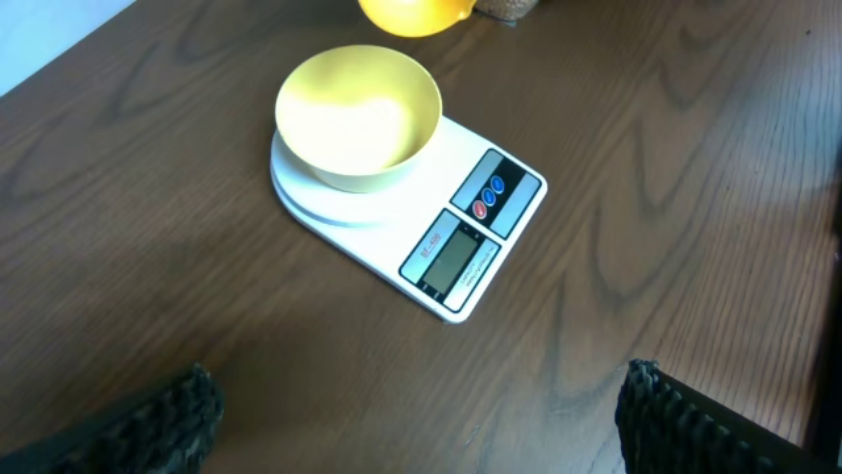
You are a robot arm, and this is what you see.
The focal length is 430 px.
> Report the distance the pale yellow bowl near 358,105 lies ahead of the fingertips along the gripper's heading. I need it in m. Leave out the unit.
0.30
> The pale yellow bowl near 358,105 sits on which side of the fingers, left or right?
left
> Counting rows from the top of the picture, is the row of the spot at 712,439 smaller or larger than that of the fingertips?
Larger
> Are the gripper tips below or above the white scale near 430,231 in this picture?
Below
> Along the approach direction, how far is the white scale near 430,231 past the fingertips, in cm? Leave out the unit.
24
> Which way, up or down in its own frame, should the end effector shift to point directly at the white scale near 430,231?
down
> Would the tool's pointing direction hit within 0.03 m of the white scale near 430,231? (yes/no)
No
